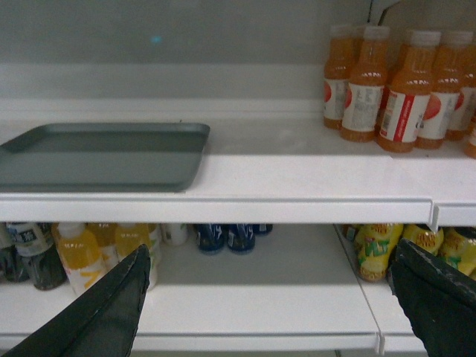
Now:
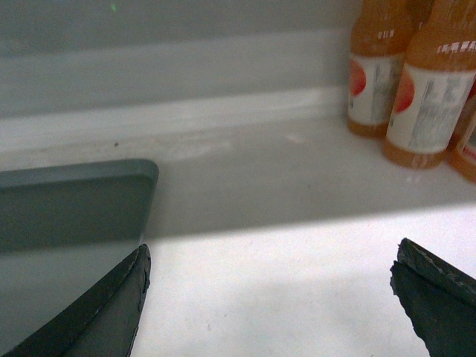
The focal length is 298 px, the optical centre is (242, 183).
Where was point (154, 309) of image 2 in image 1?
[209, 173]
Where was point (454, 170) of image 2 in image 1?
[378, 144]
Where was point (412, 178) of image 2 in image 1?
[354, 146]
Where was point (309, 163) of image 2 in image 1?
[296, 136]
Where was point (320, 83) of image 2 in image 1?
[309, 97]
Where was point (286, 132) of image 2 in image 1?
[285, 123]
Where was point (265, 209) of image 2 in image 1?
[268, 150]
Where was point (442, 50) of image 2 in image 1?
[364, 75]
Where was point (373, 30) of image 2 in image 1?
[335, 65]
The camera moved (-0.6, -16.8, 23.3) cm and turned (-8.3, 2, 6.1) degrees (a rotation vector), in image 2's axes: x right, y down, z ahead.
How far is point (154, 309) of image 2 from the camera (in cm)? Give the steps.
Match in image 1: (209, 173)
Lens distortion: small
With the camera's turn undone = (209, 173) rotated by (8.3, -2, -6.1) degrees = (195, 133)
Shift in y = 133 - 309 = -176 px
Pixels from centre = 133 - 183 = -50 px
Depth = (focal length * move down - pixels from centre * move ahead) / shift = (298 * (-16.8) - (-50) * 23.3) / (-176) = (-5006.4 - (-1165)) / (-176) = -3841.4 / (-176) = 21.8 cm
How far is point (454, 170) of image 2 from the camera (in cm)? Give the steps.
Match in image 1: (378, 144)
Lens distortion: small
With the camera's turn undone = (378, 144) rotated by (8.3, -2, -6.1) degrees = (363, 86)
Shift in x = 363 - 454 = -91 px
Pixels from centre = 363 - 242 = 121 px
Depth = (focal length * move right - pixels from centre * move ahead) / shift = (298 * (-0.6) - 121 * 23.3) / (-91) = (-178.8 - 2819.3) / (-91) = -2998.1 / (-91) = 32.9 cm
